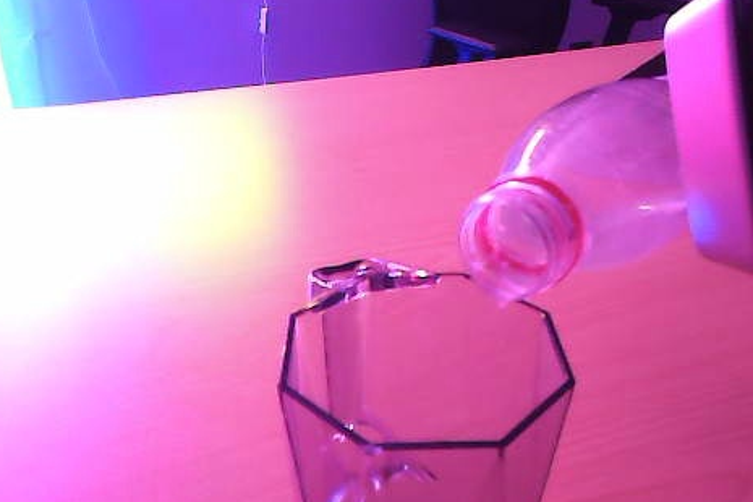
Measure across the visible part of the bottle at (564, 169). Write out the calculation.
Real span ≈ 5.0 cm
Edges: (546, 114), (598, 267)
Apparent span = √((598 − 546)² + (267 − 114)²) = 162 px
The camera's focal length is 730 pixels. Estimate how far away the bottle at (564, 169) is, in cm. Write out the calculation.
Depth = focal length × real span ÷ apparent span = 730 × 5.0 ÷ 162 = 22.5 cm
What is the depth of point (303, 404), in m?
0.179
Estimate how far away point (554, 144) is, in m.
0.219
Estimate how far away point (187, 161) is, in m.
0.564
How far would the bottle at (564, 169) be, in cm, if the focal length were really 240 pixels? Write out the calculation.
Depth = focal length × real span ÷ apparent span = 240 × 5.0 ÷ 162 = 7.4 cm
